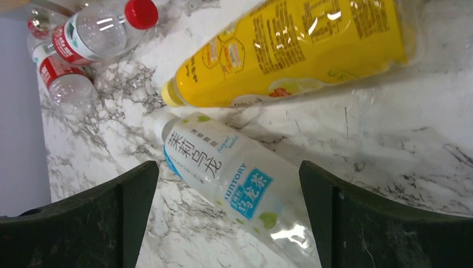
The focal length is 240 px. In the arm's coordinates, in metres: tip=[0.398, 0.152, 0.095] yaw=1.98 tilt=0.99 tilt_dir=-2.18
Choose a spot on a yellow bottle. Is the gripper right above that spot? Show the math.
Yellow bottle: at (295, 50)
Spot straight below the gripper: (249, 159)
Error right in the image ≈ 0.039 m
Error up in the image ≈ 0.065 m
Image right, in the arm's axes = (cos(yaw), sin(yaw)) = (cos(1.98), sin(1.98)) = (-0.398, 0.917)
Image up, in the arm's axes = (-sin(yaw), cos(yaw)) = (-0.917, -0.398)
Move = error right · image right + error up · image up = 0.039 · (-0.398, 0.917) + 0.065 · (-0.917, -0.398) = (-0.075, 0.010) m
Target = tip + move = (0.398, 0.152) + (-0.075, 0.010) = (0.323, 0.162) m
Distance to move = √((-0.075)² + 0.010²) = 0.076 m
Lined up (within 0.02 m)? 0.076 ≥ 0.02, so no
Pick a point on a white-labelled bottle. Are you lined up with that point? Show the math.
White-labelled bottle: at (234, 178)
Spot straight below the gripper: (249, 159)
Error right in the image ≈ -0.006 m
Error up in the image ≈ -0.012 m
Image right, in the arm's axes = (cos(yaw), sin(yaw)) = (cos(1.98), sin(1.98)) = (-0.398, 0.917)
Image up, in the arm's axes = (-sin(yaw), cos(yaw)) = (-0.917, -0.398)
Move = error right · image right + error up · image up = -0.006 · (-0.398, 0.917) + (-0.012) · (-0.917, -0.398) = (0.013, -0.001) m
Target = tip + move = (0.398, 0.152) + (0.013, -0.001) = (0.411, 0.151) m
Distance to move = √(0.013² + (-0.001)²) = 0.013 m
Lined up (within 0.02 m)? 0.013 < 0.02, so yes
